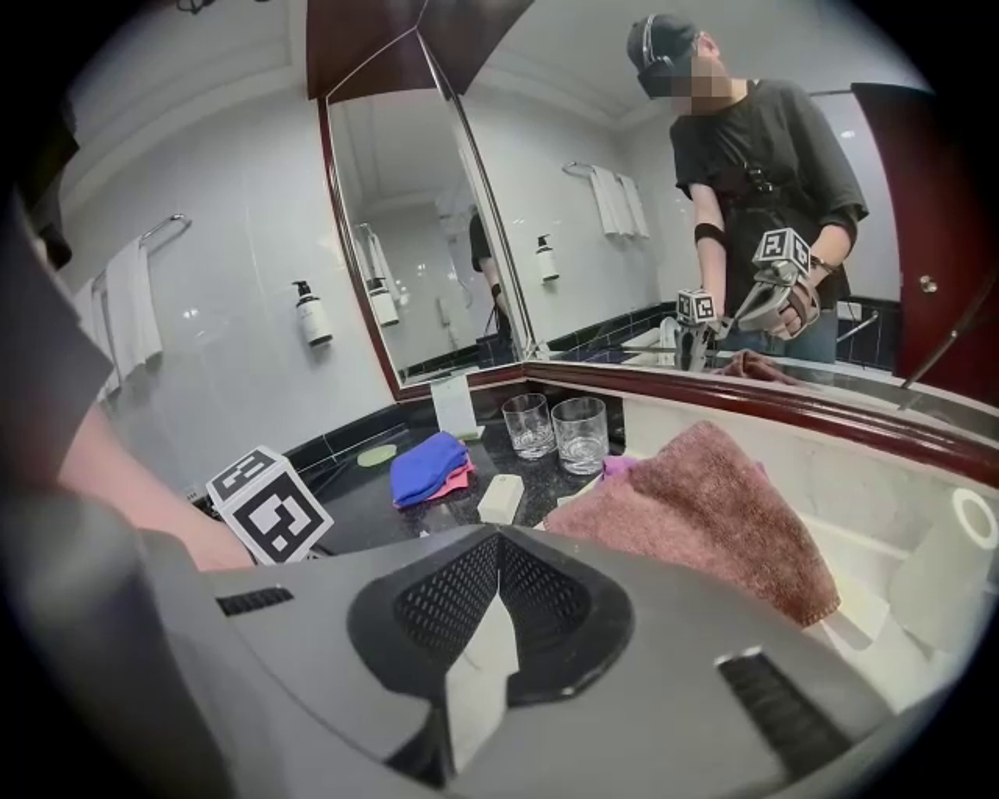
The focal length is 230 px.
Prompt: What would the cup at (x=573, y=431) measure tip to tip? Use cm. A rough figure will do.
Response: about 11 cm

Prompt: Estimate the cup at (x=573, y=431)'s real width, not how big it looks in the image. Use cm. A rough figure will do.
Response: about 7 cm

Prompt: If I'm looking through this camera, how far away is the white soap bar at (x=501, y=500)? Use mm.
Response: about 288 mm

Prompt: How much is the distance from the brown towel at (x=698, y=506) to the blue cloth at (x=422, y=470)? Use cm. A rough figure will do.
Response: about 40 cm

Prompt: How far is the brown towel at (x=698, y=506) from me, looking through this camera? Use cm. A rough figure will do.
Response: about 12 cm

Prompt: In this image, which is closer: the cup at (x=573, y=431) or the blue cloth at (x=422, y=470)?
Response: the cup

